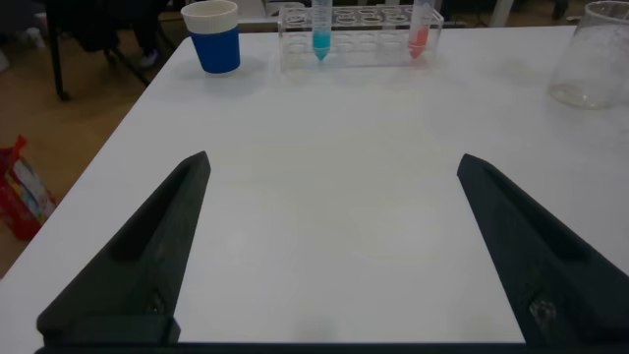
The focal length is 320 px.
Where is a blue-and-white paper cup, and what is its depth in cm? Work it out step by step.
Pixel: (214, 38)
Edges: (192, 38), (238, 35)
Apparent size = √((238 − 192)² + (38 − 35)²) = 46 px
Real size ≈ 6.4 cm
Distance = focal length × real size / apparent size = 320 × 6.4 / 46 = 44.5 cm
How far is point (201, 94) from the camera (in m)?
0.45
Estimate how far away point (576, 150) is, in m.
0.34
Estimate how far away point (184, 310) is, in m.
0.23
